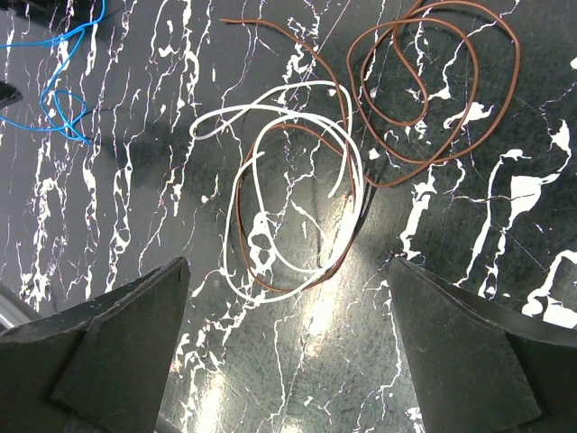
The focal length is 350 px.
- Find the real distance, not the image one, between pixel x=372, y=221 and pixel x=13, y=70.
1) 479 mm
2) 182 mm
3) 296 mm
- 1) 479 mm
- Nearer to camera: pixel x=90, y=15, or pixel x=11, y=179?
1) pixel x=11, y=179
2) pixel x=90, y=15
- 2) pixel x=90, y=15
- Tell me the distance from the viewpoint to pixel x=13, y=70.
1) 426 mm
2) 1901 mm
3) 202 mm
4) 900 mm
- 1) 426 mm
- Pixel x=221, y=210 or pixel x=332, y=302: which one is nearer the camera?
1) pixel x=221, y=210
2) pixel x=332, y=302
- 2) pixel x=332, y=302
